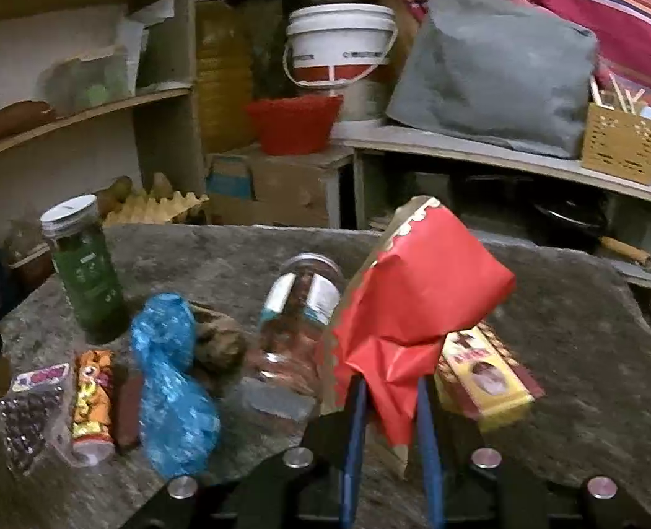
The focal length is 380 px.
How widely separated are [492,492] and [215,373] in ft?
0.777

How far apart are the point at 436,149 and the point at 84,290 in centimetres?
63.7

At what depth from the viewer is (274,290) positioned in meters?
0.288

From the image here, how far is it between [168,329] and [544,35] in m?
0.793

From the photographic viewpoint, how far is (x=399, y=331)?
0.116m

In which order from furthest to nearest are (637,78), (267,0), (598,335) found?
(267,0) > (637,78) > (598,335)

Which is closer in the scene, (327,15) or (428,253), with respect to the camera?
(428,253)

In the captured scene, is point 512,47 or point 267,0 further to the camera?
point 267,0

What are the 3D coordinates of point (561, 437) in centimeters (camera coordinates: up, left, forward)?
(-10.8, -14.4, 18.6)

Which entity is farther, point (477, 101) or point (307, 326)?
point (477, 101)

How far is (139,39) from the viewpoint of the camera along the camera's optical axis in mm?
707

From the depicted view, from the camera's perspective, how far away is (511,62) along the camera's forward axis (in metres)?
0.620

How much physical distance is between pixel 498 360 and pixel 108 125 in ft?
3.335

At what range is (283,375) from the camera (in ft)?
0.693

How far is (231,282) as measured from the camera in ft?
1.282

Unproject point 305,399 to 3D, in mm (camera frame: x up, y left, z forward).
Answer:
(-77, 13, 211)

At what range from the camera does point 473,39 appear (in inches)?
25.56

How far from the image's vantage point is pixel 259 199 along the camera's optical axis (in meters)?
0.811

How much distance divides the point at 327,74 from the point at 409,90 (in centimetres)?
21.0

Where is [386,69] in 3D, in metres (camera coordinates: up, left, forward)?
(0.529, -0.145, 0.929)

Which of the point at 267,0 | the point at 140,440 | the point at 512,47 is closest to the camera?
the point at 140,440

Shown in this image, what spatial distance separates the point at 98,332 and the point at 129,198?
27.70 inches

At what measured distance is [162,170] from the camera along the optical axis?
91.4cm
